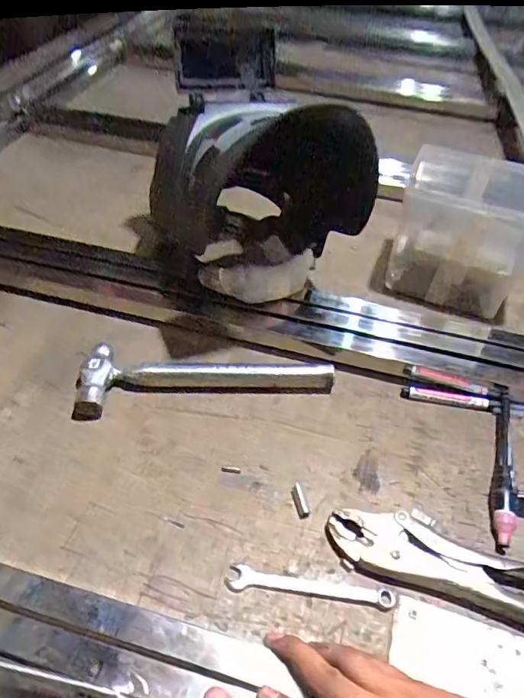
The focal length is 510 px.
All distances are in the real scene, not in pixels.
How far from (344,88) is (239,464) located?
2.329 feet

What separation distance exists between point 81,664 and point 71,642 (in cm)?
1.7

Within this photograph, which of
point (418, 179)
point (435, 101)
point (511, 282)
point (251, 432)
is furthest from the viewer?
point (435, 101)

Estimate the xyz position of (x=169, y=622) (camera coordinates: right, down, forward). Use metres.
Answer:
(-0.069, 0.202, 0.374)

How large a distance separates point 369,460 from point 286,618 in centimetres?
17.2

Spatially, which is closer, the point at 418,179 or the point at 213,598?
the point at 213,598

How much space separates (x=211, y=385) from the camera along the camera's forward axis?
553mm

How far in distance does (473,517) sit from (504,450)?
0.090 meters

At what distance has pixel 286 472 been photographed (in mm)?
497

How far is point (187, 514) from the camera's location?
0.462 metres

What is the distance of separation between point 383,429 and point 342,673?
0.251m

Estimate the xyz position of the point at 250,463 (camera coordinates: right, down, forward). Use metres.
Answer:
(-0.011, 0.113, 0.501)

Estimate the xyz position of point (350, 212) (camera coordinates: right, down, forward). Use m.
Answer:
(0.110, -0.169, 0.627)

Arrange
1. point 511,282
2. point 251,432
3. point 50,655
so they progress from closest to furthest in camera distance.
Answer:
1. point 50,655
2. point 251,432
3. point 511,282

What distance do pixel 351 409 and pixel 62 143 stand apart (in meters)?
0.665

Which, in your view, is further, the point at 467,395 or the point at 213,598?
the point at 467,395

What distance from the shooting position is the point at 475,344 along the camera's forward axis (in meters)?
0.586

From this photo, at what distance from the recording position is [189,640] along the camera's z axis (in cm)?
36.7

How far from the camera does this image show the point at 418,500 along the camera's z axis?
19.13 inches

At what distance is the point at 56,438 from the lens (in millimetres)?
509

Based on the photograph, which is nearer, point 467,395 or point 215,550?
point 215,550

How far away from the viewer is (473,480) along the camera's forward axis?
501mm

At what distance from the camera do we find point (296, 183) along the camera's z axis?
58.7 centimetres
